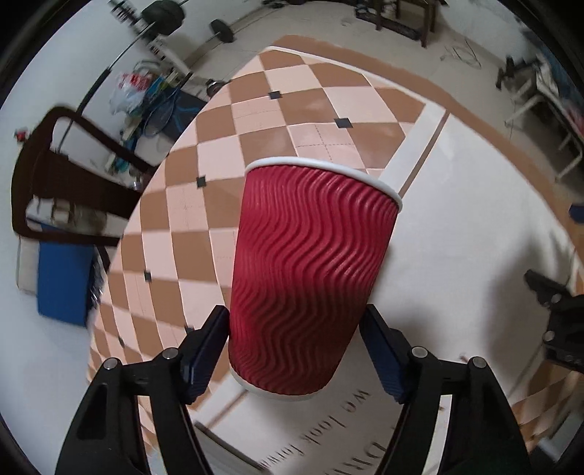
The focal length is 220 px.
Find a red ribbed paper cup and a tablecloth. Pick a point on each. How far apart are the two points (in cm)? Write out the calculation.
Red ribbed paper cup: pixel (307, 278), depth ≈ 8.5 cm
Tablecloth: pixel (456, 227), depth ≈ 14.0 cm
Gap across the image ≈ 12.4 cm
Depth gap = 14.0 - 8.5 = 5.5 cm
Total distance = √(gap across the image² + depth gap²) = √(12.4² + 5.5²) = 13.6 cm
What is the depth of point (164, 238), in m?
0.206
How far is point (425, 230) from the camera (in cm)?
14.7
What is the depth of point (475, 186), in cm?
13.7
